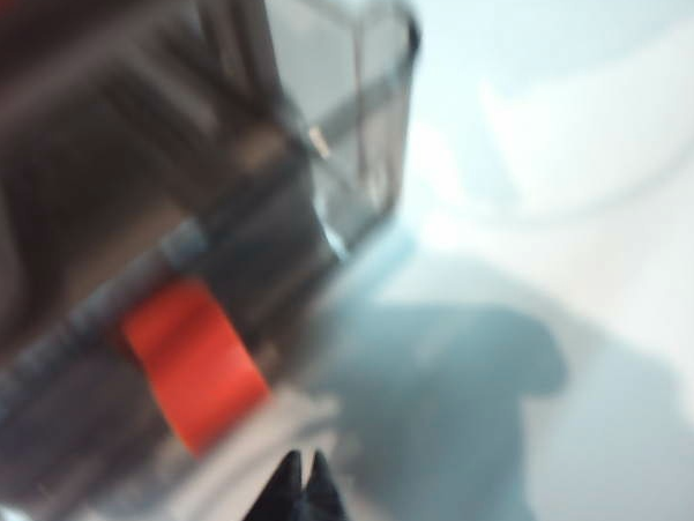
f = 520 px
Compared with the point at 492,508, is the point at 538,344 closer to the camera? Answer yes or no.
No.
Compared with the point at 651,218, is the point at 535,399 closer to the camera? Answer yes or no.
Yes.
Find the distance between the point at 417,369 and the camera. Round it.
Maybe 6in.
From the camera, how far is the point at 659,289? Round it.
The camera is 7in from the point at 659,289.
From the camera, how far is the point at 363,313? Round it.
It's roughly 7in from the lens.
